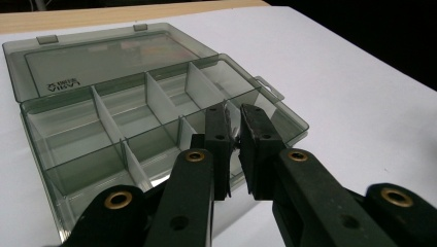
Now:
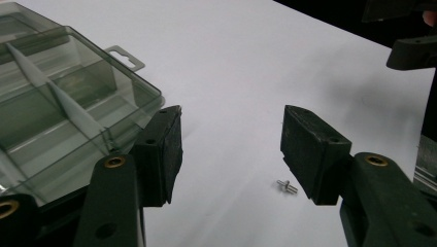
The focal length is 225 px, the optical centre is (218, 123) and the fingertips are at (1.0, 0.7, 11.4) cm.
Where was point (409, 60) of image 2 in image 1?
out of view
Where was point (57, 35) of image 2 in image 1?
[214, 60]
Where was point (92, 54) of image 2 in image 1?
[242, 80]
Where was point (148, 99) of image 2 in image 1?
[294, 131]
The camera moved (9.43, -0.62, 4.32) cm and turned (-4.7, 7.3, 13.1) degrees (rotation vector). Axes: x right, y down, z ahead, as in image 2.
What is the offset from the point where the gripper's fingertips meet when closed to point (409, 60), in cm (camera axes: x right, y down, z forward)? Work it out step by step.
Same point in image 1: out of view, so can't triangulate
Depth by eye ~ 16.3 cm
Right of the camera ~ 14.0 cm
Down from the camera ~ -4.7 cm
Offset = (right, down, depth) - fingertips = (14.0, -4.7, 16.3) - (1.0, 0.7, 11.4) = (13.0, -5.4, 4.9) cm
Between the fingers? no
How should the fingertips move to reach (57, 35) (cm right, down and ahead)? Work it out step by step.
Same point in image 1: (214, 60)
Lens distortion: small
Corrected for the turn = (214, 60) rotated by (4.7, -7.3, -13.1) degrees = (168, 45)
Parallax in x = 168 - 57 = 111 px
Pixels from centre = 168 - 218 = -50 px
Depth = (focal length * move right - pixels from centre * move ahead) / parallax = (225 * 9.43 - (-50) * 4.32) / 111 = (2121.75 - (-216)) / 111 = 2337.75 / 111 = 21.1 cm
Right of the camera ~ -15.4 cm
Down from the camera ~ -8.4 cm
Offset = (right, down, depth) - fingertips = (-15.4, -8.4, 21.1) - (1.0, 0.7, 11.4) = (-16.4, -9.1, 9.7) cm
Between the fingers? no
